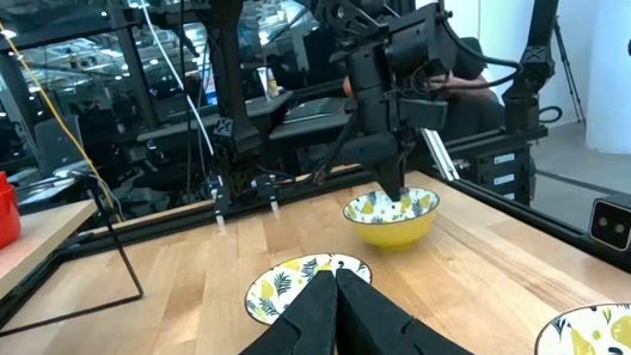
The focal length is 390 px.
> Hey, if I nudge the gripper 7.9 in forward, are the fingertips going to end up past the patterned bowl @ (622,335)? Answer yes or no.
Yes.
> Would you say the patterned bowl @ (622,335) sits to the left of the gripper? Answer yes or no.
No.
